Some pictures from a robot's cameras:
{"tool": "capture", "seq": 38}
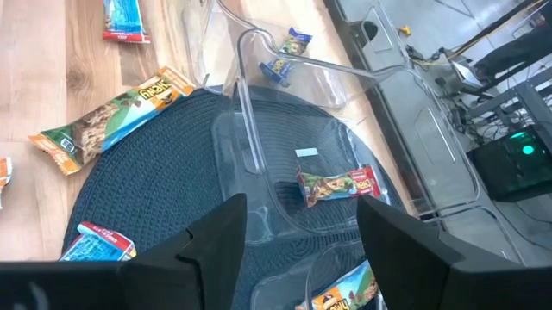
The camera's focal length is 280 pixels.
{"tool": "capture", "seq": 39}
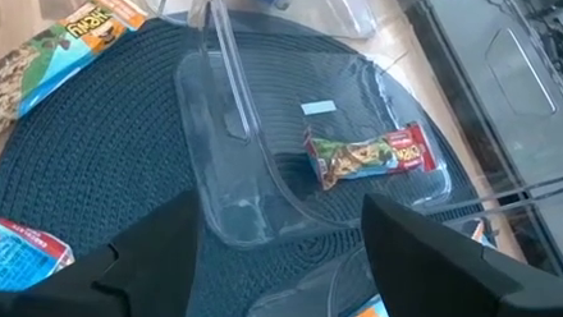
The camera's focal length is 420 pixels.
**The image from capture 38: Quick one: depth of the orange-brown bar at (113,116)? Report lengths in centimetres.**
23.3 cm.

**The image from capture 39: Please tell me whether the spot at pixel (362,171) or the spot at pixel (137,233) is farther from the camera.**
The spot at pixel (362,171).

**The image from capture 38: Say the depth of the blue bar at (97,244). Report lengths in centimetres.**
18.9 cm.

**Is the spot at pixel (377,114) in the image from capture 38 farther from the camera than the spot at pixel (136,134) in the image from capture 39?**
Yes.

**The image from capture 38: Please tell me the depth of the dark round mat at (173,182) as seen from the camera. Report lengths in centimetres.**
25.0 cm.

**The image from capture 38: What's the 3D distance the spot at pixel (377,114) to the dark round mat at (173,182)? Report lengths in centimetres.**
33.4 cm.

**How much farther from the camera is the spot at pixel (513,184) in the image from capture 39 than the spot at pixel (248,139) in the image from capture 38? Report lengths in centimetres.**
21.2 cm.

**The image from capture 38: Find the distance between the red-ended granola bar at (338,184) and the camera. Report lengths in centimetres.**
30.6 cm.

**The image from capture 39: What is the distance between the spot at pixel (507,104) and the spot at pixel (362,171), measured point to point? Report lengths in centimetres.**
16.7 cm.

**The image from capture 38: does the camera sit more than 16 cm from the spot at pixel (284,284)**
Yes.

